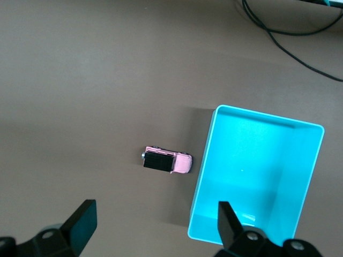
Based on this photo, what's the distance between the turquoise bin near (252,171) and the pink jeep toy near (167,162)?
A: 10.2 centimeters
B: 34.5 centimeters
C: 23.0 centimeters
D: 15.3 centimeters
C
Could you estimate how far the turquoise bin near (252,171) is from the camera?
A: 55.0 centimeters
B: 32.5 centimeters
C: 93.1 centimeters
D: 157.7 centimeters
A
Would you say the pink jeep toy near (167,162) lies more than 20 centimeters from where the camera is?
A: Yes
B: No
A
